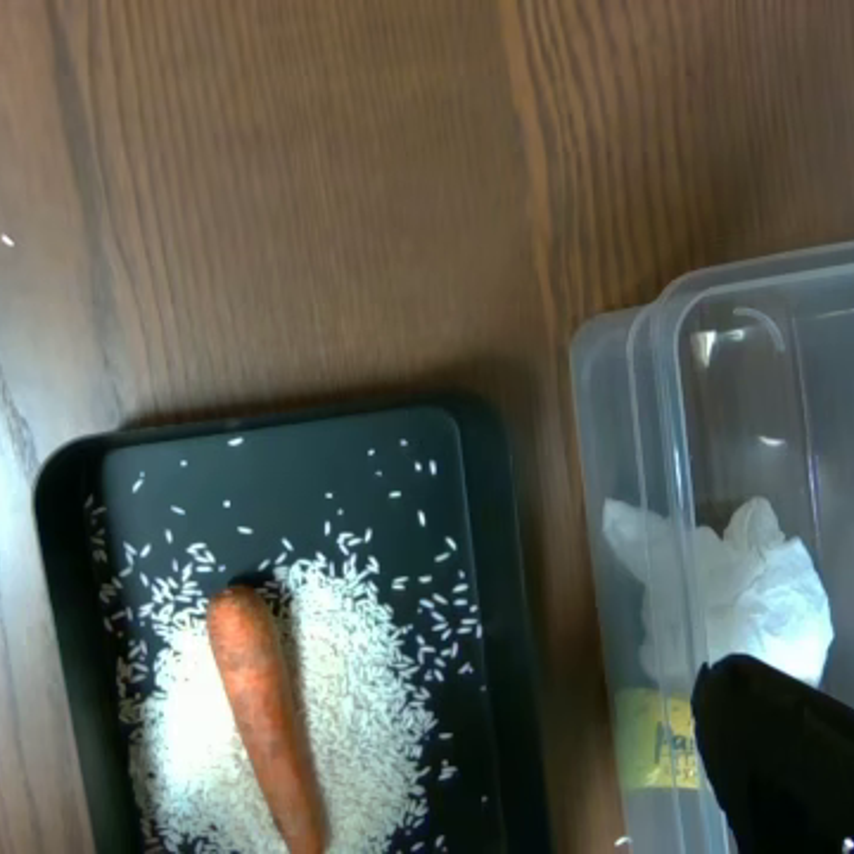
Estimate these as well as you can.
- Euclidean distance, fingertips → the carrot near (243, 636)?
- Roughly 23.2 centimeters.
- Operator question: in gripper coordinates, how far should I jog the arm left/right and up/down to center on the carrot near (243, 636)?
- Left 3.7 centimeters and down 14.5 centimeters.
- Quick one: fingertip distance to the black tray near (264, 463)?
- Roughly 24.4 centimeters.
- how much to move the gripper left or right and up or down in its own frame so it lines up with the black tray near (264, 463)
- Left 3.0 centimeters and down 9.0 centimeters.
